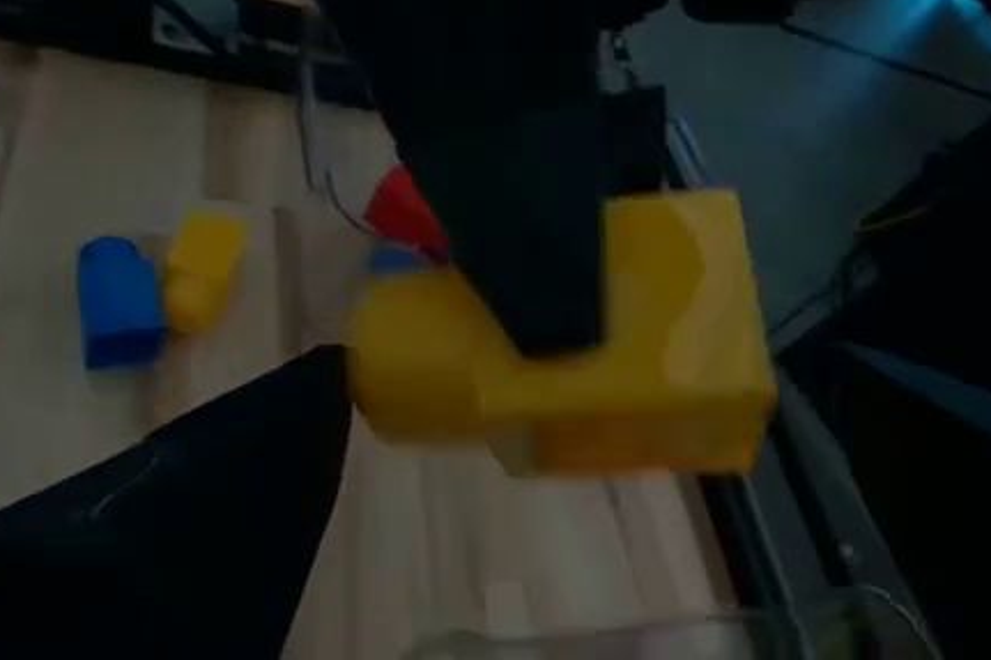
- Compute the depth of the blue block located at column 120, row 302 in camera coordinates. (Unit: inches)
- about 13.4 inches
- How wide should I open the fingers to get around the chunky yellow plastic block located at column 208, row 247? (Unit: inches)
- about 1.3 inches
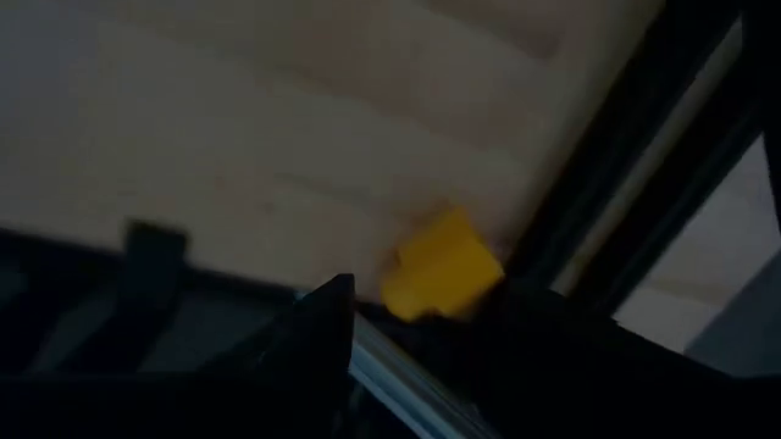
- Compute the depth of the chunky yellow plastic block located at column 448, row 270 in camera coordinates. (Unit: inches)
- about 7.5 inches
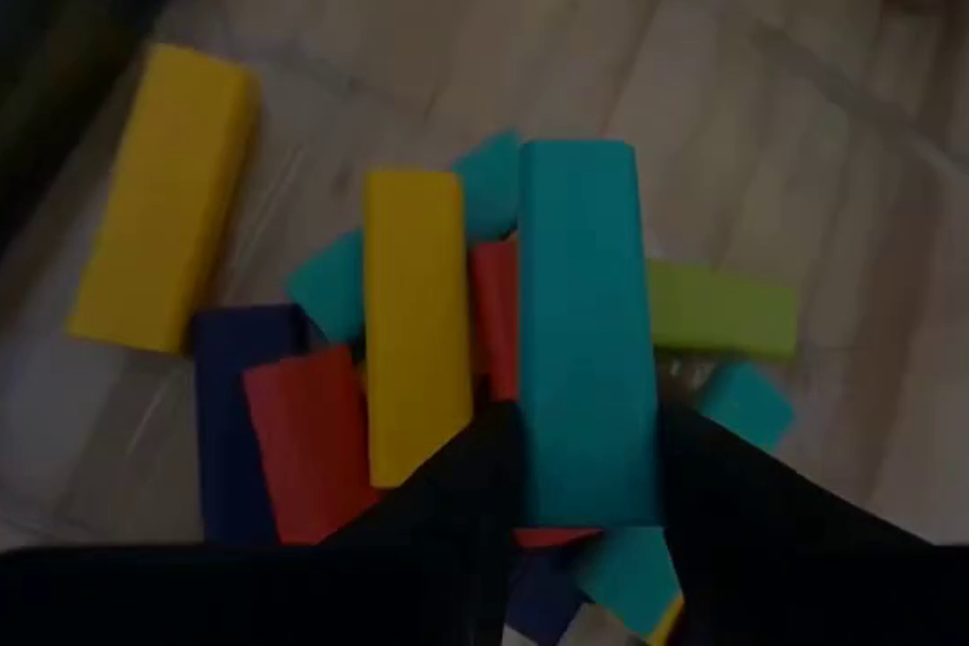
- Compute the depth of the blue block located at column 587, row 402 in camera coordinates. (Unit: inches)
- about 3.8 inches
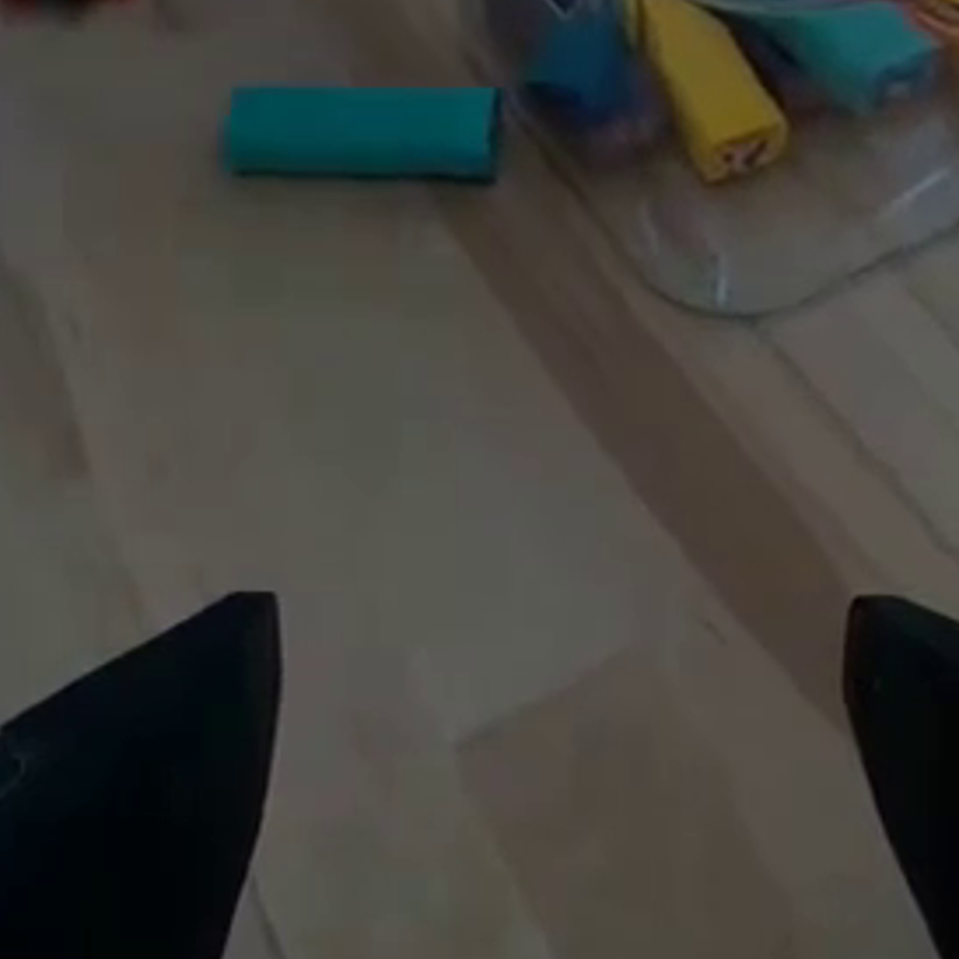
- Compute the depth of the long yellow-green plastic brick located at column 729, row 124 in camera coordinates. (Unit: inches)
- about 11.5 inches
